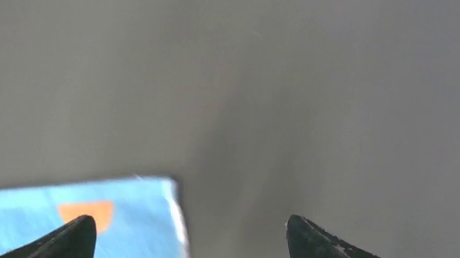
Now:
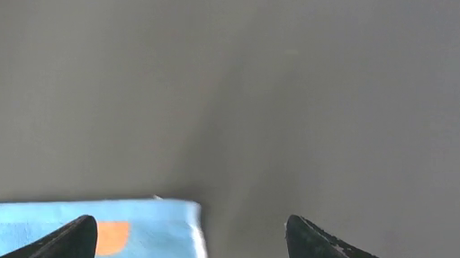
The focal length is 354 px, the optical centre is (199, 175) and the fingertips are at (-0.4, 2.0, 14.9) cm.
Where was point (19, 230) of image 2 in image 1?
[14, 215]
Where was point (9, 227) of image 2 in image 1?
[5, 213]
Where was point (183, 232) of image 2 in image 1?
[163, 208]
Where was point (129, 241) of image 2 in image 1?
[113, 219]
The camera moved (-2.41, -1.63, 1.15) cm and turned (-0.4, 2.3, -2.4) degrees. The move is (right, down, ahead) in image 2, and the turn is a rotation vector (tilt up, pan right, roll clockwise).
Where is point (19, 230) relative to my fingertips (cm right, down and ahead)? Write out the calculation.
In image 1: (14, 215)
Lens distortion: small
Without the rotation = (14, 215) rotated by (0.4, -2.3, 2.4) degrees = (-6, 205)
Parallax in x = -6 - 19 = -25 px
Pixels from centre = -6 - 199 = -205 px
Depth = (focal length * move right - pixels from centre * move ahead) / parallax = (354 * (-2.41) - (-205) * 1.15) / (-25) = (-853.14 - (-235.75)) / (-25) = -617.39 / (-25) = 24.7 cm
Right of the camera ~ -12.7 cm
Down from the camera ~ 3.9 cm
Offset = (right, down, depth) - fingertips = (-12.7, 3.9, 24.7) - (-0.4, 2.0, 14.9) = (-12.3, 1.9, 9.8) cm
Between the fingers? no
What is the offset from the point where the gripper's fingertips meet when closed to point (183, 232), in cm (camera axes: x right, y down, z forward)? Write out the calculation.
In image 1: (163, 208)
Lens distortion: small
Without the rotation = (163, 208) rotated by (0.4, -2.3, 2.4) degrees = (147, 204)
Parallax in x = 147 - 183 = -36 px
Pixels from centre = 147 - 199 = -52 px
Depth = (focal length * move right - pixels from centre * move ahead) / parallax = (354 * (-2.41) - (-52) * 1.15) / (-36) = (-853.14 - (-59.8)) / (-36) = -793.34 / (-36) = 22.0 cm
Right of the camera = (x - centre x) * depth / focal length = (183 - 199) * 22.0 / 354 = -1.0 cm
Down from the camera = (y - centre y) * depth / focal length = (232 - 175) * 22.0 / 354 = 3.5 cm
Offset = (right, down, depth) - fingertips = (-1.0, 3.5, 22.0) - (-0.4, 2.0, 14.9) = (-0.6, 1.5, 7.1) cm
Between the fingers? no
